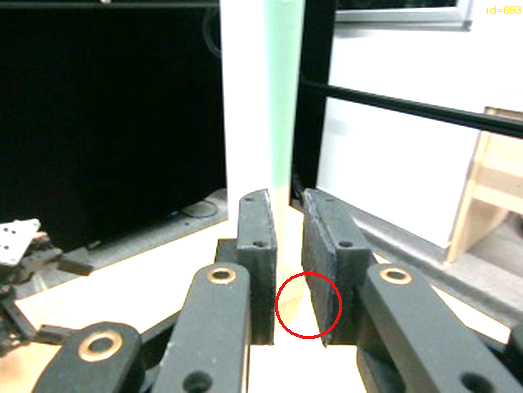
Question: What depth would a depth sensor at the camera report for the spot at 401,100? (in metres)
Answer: 1.17 m

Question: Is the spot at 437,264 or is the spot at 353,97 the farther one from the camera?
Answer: the spot at 437,264

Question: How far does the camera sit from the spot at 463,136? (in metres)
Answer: 1.36 m

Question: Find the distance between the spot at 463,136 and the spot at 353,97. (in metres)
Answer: 0.46 m

